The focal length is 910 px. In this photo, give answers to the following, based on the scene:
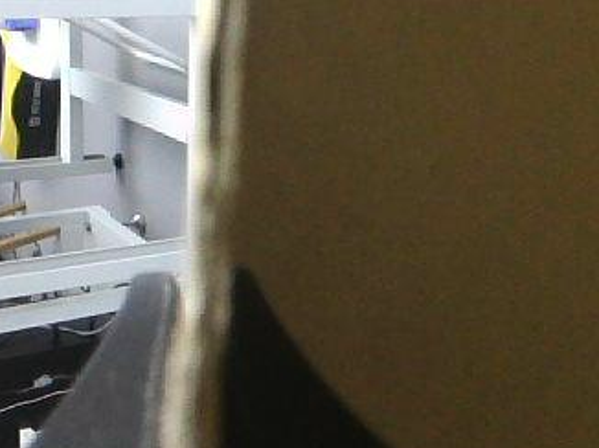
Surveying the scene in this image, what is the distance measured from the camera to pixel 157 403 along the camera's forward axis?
0.086 m

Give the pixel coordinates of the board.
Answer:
[485,72]

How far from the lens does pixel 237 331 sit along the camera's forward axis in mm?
100

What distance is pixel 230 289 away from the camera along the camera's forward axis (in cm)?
11.0

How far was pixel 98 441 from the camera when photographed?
7.9cm

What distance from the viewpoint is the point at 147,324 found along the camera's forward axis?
10.1cm

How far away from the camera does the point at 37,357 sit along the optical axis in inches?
117.56
